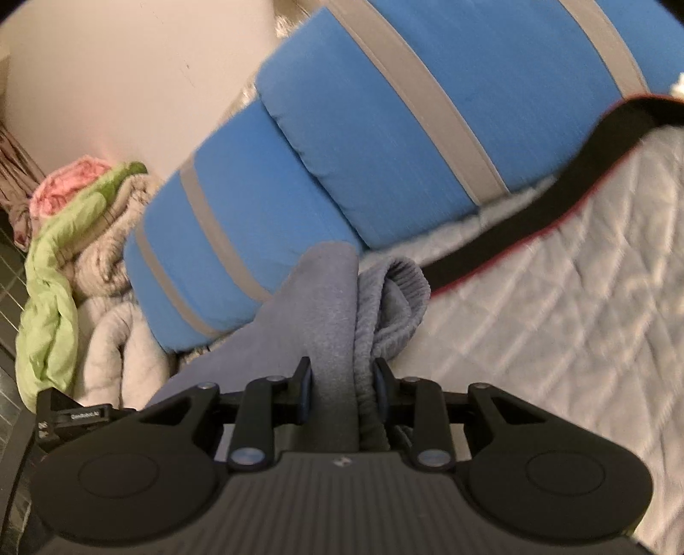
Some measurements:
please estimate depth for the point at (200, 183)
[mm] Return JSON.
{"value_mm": 474}
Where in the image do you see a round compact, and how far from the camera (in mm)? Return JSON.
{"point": null, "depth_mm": null}
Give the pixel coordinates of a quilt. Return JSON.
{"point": [577, 299]}
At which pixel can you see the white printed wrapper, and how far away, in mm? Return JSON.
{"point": null, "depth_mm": null}
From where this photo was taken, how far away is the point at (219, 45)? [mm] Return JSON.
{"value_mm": 568}
